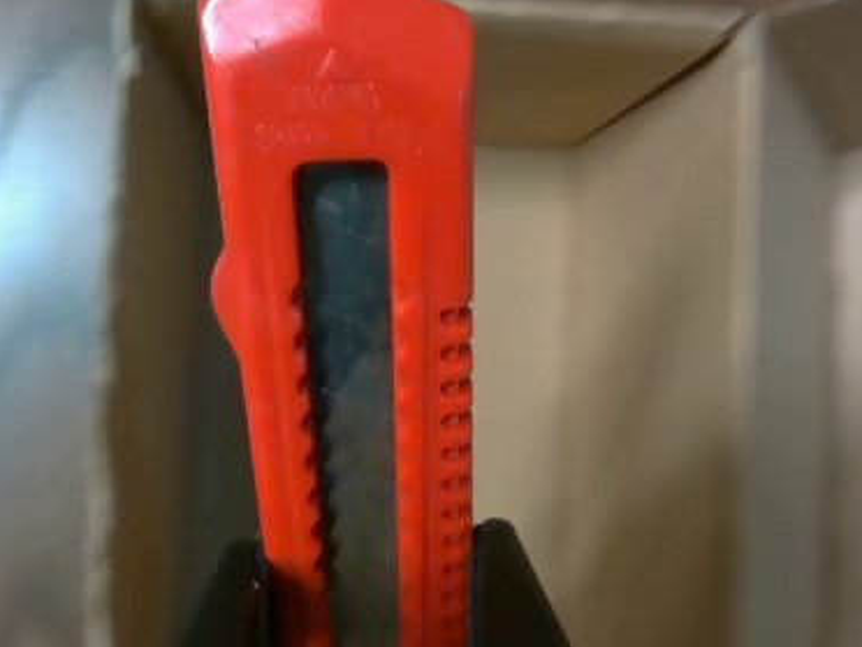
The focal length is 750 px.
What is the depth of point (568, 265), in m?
0.264
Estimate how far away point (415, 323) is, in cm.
7.0
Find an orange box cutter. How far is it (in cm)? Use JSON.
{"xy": [337, 52], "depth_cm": 6.2}
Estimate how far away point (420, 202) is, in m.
0.067
